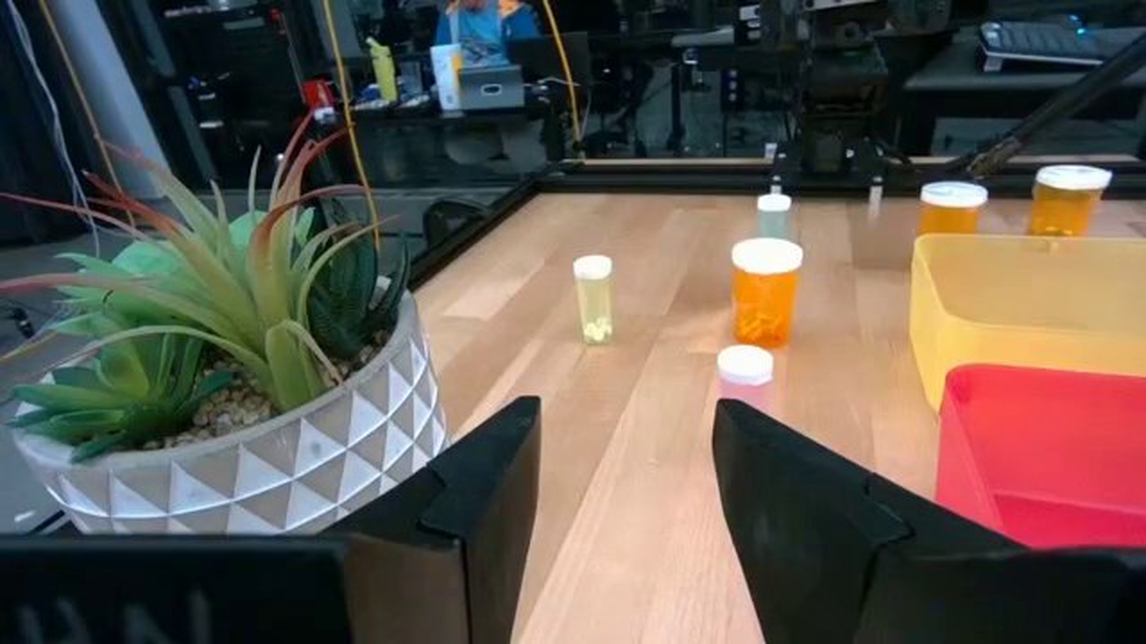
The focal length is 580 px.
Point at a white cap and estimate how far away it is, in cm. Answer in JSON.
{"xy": [765, 256], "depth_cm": 38.7}
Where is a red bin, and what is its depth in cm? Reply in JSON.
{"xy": [1041, 426], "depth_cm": 25.6}
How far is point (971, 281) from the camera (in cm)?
38.6
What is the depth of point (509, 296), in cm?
52.3
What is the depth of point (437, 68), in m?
2.133
